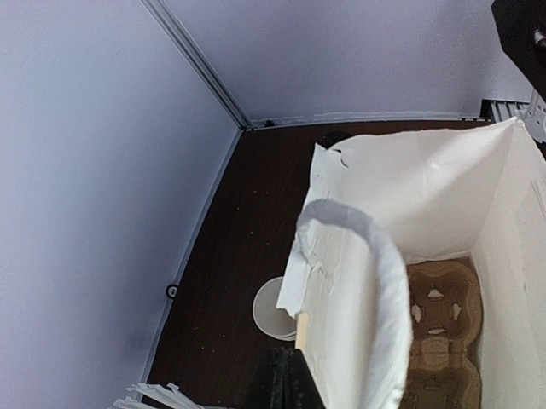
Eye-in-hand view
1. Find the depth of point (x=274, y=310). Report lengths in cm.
39.1
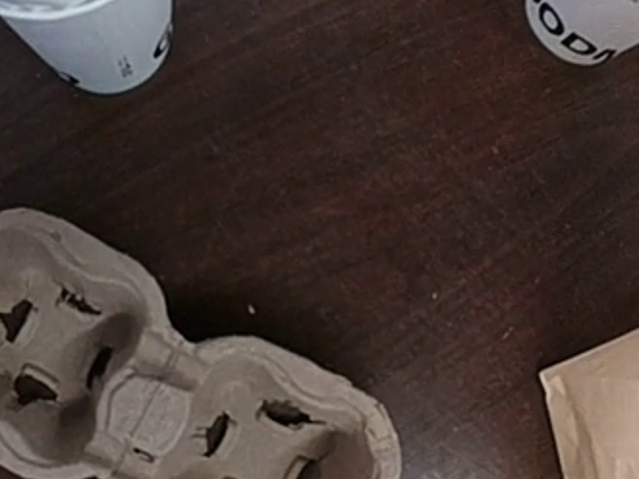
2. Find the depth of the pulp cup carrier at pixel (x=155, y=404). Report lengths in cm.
25.4
